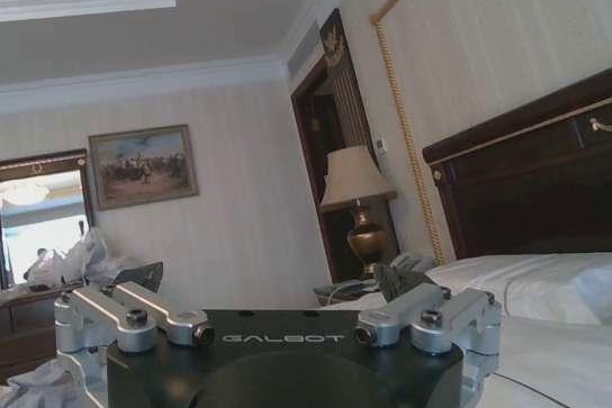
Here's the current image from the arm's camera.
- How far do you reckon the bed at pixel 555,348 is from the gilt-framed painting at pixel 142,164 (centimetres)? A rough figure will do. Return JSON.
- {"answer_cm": 321}
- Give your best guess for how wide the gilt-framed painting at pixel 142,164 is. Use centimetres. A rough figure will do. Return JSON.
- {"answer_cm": 80}
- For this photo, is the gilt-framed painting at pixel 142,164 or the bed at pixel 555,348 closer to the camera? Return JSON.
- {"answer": "bed"}
